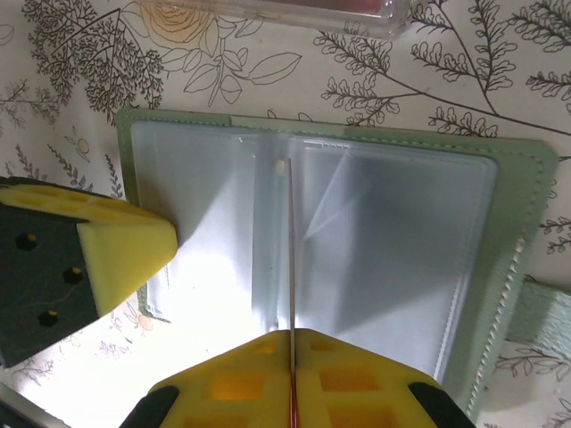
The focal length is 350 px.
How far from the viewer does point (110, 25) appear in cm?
14.1

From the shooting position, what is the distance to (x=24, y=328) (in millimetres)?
115

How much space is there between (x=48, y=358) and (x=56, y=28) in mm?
237

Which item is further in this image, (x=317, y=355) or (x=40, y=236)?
(x=40, y=236)

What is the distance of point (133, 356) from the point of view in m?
0.212

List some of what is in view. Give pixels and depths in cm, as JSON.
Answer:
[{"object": "pale green card holder", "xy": [513, 267], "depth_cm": 10.6}]

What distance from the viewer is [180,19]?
12.7 cm

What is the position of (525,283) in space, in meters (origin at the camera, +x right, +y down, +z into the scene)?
(0.073, 0.022, 0.106)

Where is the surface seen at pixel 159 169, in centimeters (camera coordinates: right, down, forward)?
(-5.7, -1.9, 15.3)

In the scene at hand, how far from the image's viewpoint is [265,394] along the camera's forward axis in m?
0.062

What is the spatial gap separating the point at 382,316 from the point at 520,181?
0.212 ft

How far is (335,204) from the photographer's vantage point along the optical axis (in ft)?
0.399

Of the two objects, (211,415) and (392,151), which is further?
(392,151)

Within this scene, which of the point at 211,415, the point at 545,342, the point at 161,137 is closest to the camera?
the point at 211,415

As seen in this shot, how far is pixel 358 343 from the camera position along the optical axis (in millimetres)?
134

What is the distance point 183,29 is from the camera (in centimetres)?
12.8

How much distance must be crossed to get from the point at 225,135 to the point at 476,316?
0.360 feet

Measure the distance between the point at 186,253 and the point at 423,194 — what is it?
0.106 metres
